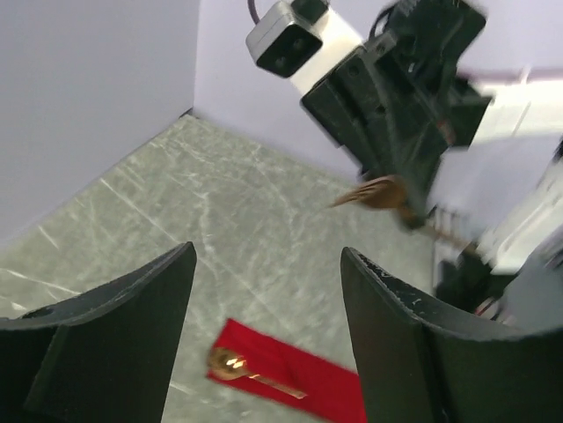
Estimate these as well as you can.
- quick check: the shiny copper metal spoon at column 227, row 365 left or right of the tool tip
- Left
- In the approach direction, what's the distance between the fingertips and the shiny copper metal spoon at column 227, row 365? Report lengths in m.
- 0.059 m
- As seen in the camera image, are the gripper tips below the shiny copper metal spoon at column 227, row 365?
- No
